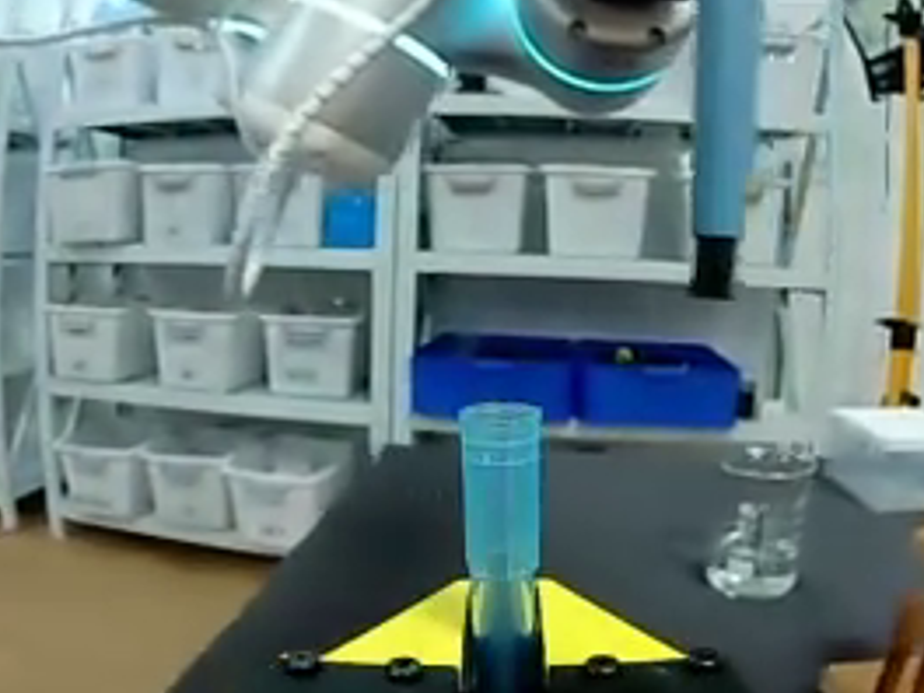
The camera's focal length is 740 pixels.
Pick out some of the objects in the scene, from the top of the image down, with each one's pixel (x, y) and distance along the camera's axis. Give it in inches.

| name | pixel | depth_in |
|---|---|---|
| white storage bin | [89, 201] | 75.0 |
| white storage bin | [183, 204] | 78.1 |
| white storage bin | [474, 208] | 76.5 |
| white storage bin | [593, 211] | 74.4 |
| blue storage bin | [348, 218] | 77.6 |
| white storage bin | [92, 344] | 78.3 |
| white storage bin | [197, 351] | 78.0 |
| white storage bin | [306, 355] | 78.9 |
| blue storage bin | [453, 372] | 73.8 |
| blue storage bin | [694, 386] | 71.7 |
| white metal shelf | [246, 404] | 77.6 |
| white storage bin | [187, 474] | 77.9 |
| white storage bin | [278, 488] | 76.8 |

